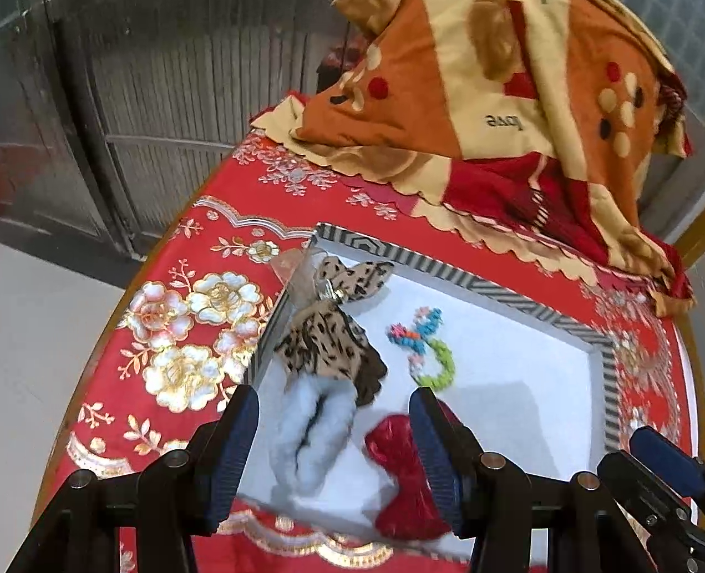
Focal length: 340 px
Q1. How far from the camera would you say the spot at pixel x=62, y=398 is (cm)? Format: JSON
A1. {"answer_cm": 86.8}

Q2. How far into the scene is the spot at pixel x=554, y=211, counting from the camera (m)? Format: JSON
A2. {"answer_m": 0.415}

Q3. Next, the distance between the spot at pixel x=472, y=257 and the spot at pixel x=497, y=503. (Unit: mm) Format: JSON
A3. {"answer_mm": 327}

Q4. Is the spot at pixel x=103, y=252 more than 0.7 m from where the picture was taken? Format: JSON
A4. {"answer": true}

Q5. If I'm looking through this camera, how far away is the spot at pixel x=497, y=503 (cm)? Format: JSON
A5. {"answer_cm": 5.9}

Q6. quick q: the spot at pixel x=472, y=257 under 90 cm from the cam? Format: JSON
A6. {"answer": true}

